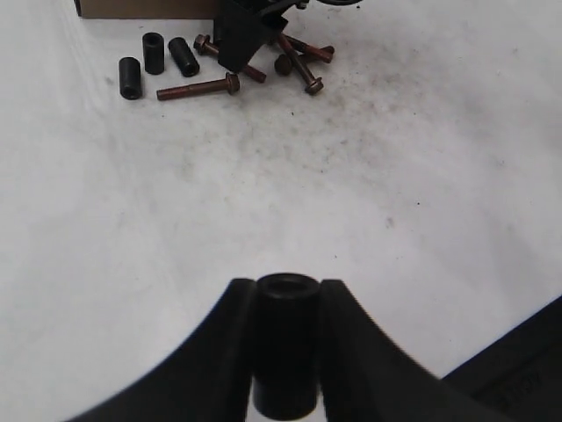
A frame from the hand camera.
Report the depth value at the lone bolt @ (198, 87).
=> 38.2cm.
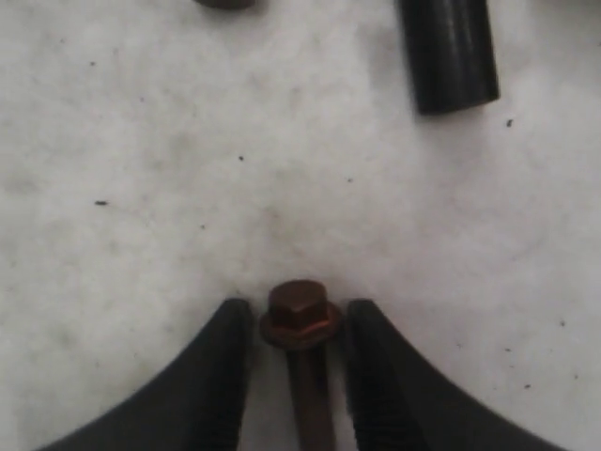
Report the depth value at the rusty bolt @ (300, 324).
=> 10.4cm.
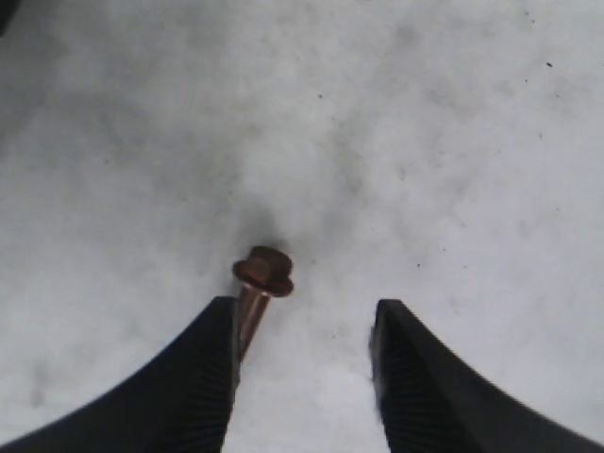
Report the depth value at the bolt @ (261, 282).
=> 14.1cm.
